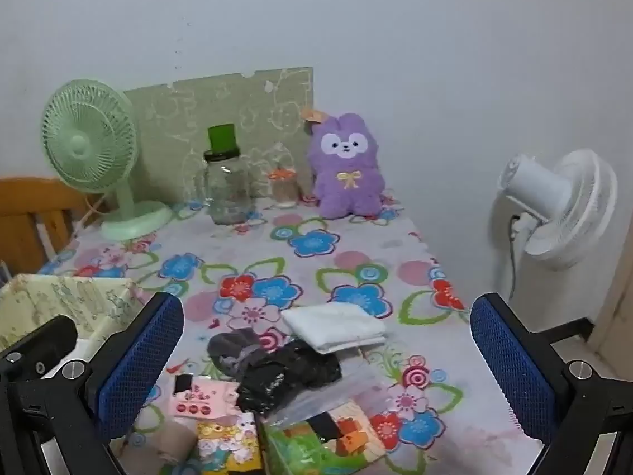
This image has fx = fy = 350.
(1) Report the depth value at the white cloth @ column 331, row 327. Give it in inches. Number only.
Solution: 11.9
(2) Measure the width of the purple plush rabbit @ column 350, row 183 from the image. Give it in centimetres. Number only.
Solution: 12.6
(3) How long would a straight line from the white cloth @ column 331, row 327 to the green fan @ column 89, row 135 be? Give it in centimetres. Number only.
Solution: 50.6
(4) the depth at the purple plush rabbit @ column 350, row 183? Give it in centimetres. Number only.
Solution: 63.8
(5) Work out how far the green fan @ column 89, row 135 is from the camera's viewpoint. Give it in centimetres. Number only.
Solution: 48.5
